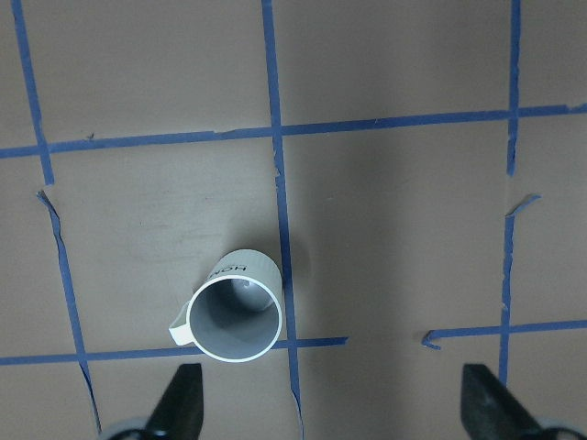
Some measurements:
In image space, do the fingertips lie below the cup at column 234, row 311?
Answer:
yes
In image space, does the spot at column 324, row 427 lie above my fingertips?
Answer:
no
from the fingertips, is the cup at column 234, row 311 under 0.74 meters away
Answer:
yes
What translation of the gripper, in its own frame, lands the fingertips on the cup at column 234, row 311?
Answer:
0.082 meters left; 0.075 meters down; 0.299 meters forward
